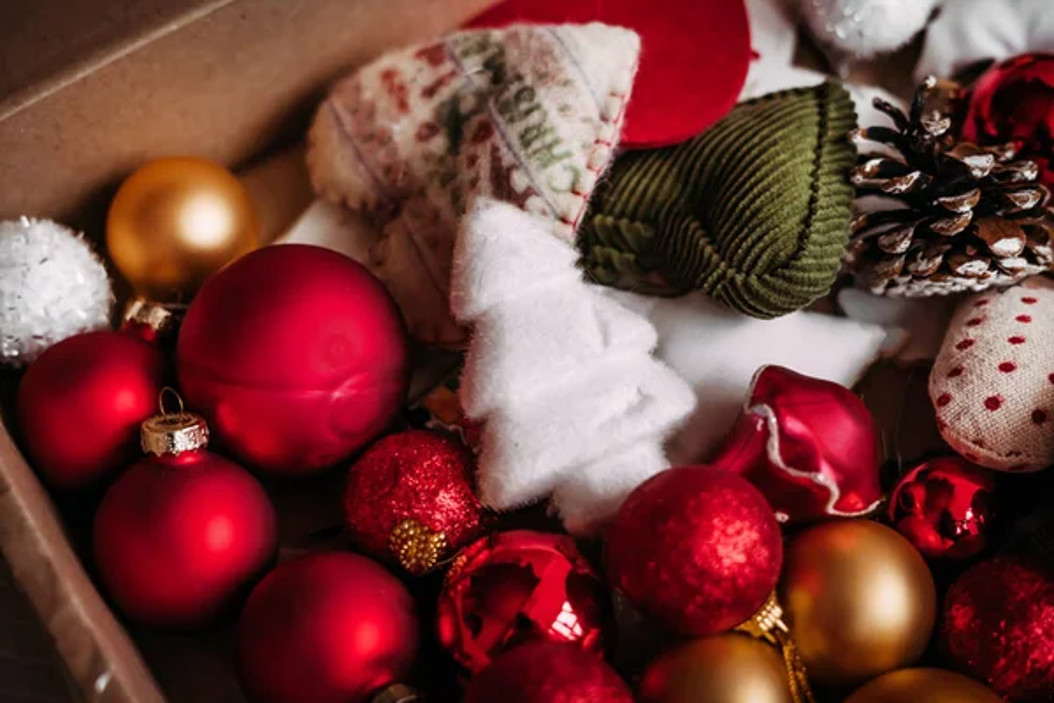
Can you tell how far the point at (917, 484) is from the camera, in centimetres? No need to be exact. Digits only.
53
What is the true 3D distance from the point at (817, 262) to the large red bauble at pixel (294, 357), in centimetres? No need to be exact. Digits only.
18
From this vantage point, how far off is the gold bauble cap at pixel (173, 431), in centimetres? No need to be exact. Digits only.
51
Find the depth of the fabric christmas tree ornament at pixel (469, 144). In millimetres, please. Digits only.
566
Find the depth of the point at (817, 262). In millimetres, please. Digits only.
534
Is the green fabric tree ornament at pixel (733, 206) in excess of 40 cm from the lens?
Yep.
